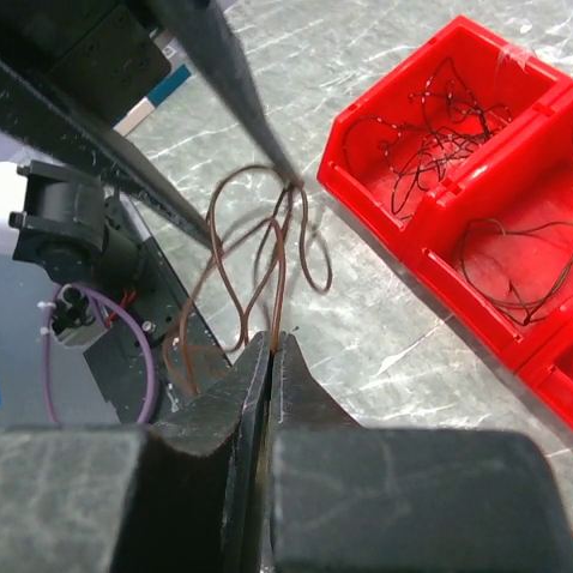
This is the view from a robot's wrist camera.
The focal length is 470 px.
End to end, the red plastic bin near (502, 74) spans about 18 cm.
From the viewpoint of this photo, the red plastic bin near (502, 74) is 39 cm away.
